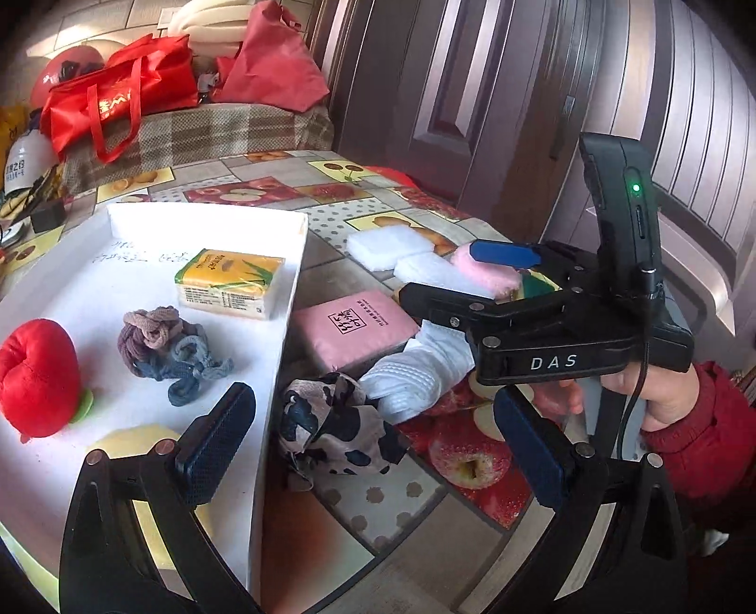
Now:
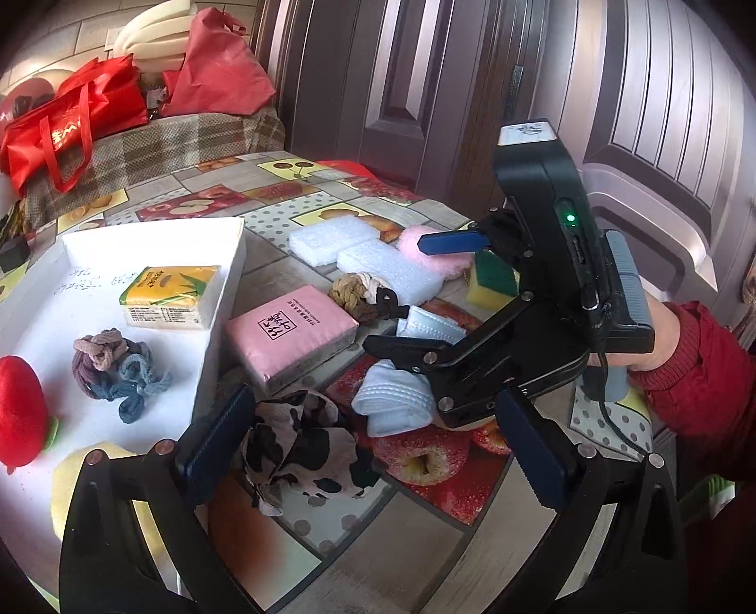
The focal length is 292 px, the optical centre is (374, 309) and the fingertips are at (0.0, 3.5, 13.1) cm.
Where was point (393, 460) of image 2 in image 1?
[447, 463]
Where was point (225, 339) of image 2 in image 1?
[292, 329]
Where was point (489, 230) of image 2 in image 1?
[540, 248]
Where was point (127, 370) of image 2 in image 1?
[181, 351]
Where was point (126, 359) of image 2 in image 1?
[182, 339]
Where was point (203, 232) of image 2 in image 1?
[265, 222]
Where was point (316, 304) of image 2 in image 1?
[385, 307]
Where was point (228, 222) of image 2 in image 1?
[291, 216]
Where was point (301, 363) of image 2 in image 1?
[367, 359]
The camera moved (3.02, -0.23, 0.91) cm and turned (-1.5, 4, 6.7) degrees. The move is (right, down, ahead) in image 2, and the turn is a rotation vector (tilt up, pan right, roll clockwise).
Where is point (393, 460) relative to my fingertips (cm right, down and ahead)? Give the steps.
In image 1: (447, 463)
Lens distortion: too large to triangulate
Depth ≈ 14.2 cm
Right of the camera ≈ 1.1 cm
Down from the camera ≈ 8.1 cm
From the fingertips = (right, down, depth) − fingertips = (1.1, 8.1, 14.2) − (0.0, 3.5, 13.1) = (1.1, 4.6, 1.1) cm
Between the fingers? no
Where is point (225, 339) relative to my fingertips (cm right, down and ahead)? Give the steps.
In image 1: (292, 329)
Lens distortion: too large to triangulate
Depth ≈ 16.0 cm
Right of the camera ≈ -9.0 cm
Down from the camera ≈ 1.8 cm
From the fingertips = (right, down, depth) − fingertips = (-9.0, 1.8, 16.0) − (0.0, 3.5, 13.1) = (-9.0, -1.7, 2.9) cm
Between the fingers? no
